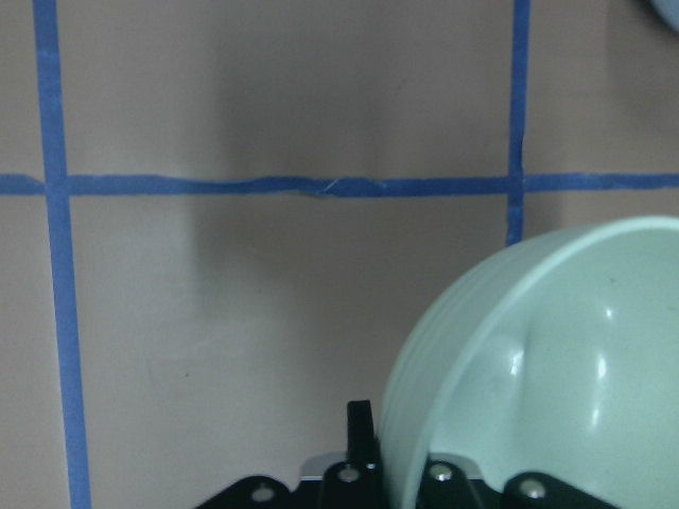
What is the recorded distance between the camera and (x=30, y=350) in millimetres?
240

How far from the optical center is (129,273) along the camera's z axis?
24.3 cm

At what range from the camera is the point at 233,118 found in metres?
0.243

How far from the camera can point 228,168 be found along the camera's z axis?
0.804ft

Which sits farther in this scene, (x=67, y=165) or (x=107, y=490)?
(x=107, y=490)

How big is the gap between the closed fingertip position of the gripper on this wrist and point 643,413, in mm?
92

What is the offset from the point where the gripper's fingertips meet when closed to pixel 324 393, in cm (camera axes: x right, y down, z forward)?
(-2.2, 1.7, 10.7)

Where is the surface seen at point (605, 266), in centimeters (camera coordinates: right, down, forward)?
(8.0, 0.3, 14.9)

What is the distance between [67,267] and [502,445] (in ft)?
0.688

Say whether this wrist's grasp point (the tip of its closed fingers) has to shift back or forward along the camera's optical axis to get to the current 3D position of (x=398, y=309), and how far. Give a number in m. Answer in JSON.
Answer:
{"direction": "forward", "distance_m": 0.108}

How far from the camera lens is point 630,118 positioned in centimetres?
27.8

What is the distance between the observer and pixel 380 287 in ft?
0.871

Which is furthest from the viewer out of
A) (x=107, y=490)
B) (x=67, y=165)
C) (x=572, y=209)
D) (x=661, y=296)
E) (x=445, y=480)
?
(x=572, y=209)

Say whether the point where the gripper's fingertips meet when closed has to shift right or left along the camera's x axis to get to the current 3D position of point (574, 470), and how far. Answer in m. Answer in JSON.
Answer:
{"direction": "right", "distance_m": 0.071}

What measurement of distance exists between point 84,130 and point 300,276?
12.5 cm

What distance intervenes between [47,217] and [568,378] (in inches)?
9.32

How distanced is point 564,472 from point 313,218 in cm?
15.7

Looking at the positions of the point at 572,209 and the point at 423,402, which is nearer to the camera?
the point at 423,402

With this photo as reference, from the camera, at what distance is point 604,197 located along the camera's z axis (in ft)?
0.924

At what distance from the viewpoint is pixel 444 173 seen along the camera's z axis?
264 millimetres

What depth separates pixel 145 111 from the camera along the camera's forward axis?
23.6 cm

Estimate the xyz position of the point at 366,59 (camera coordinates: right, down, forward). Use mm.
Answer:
(12, -100, 249)

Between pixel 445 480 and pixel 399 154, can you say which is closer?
pixel 445 480

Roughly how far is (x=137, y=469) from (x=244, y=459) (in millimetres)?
55

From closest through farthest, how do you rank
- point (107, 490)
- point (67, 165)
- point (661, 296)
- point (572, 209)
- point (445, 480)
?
point (445, 480), point (661, 296), point (67, 165), point (107, 490), point (572, 209)

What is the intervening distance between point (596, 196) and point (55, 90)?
28.7 centimetres

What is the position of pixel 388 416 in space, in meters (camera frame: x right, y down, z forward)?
(0.012, 0.043, 0.132)
